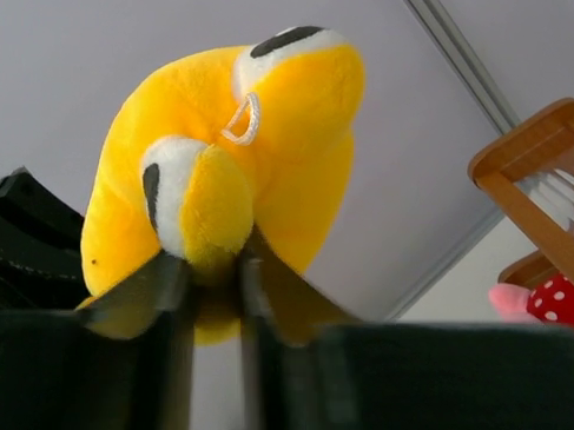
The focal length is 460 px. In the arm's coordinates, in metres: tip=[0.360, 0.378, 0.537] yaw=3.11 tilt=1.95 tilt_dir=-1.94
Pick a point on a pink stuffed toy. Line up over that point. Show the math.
Pink stuffed toy: pixel (554, 302)
Going straight down, the gripper lands at: (219, 224)
Offset right in the picture ≈ 0.099 m
Offset up in the picture ≈ 0.159 m (measured parallel to the ground, though from here the point appears below the landing spot)
Picture right, in the arm's axes = (cos(yaw), sin(yaw)) = (cos(3.11), sin(3.11)) = (-1.000, 0.032)
Picture up, in the arm's axes = (-sin(yaw), cos(yaw)) = (-0.032, -1.000)
Move = offset right × picture right + offset up × picture up = 0.099 × (-1.000, 0.032) + 0.159 × (-0.032, -1.000) = (-0.104, -0.156) m
Target = tip + move = (0.360, 0.378) + (-0.104, -0.156) = (0.256, 0.222) m
Length of the move = √((-0.104)² + (-0.156)²) = 0.187 m
Lined up to begin with (within 0.02 m)? 0.187 ≥ 0.02, so no
